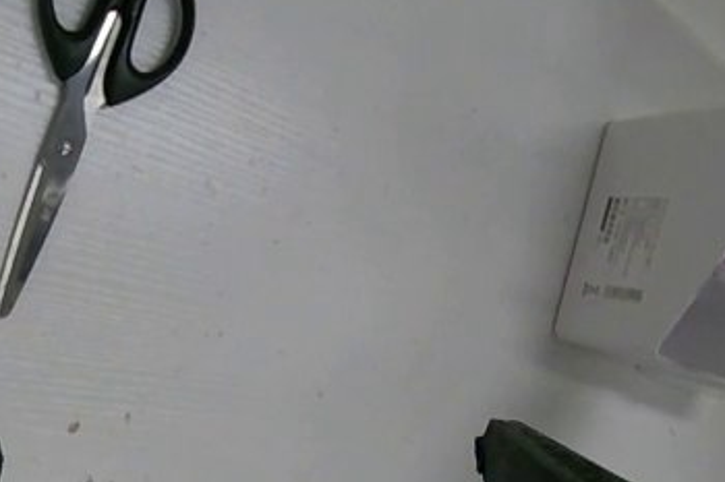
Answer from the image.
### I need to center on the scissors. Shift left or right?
left

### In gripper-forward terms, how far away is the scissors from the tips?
21.0 cm

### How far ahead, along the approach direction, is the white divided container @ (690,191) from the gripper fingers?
26.5 cm

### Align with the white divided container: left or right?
right

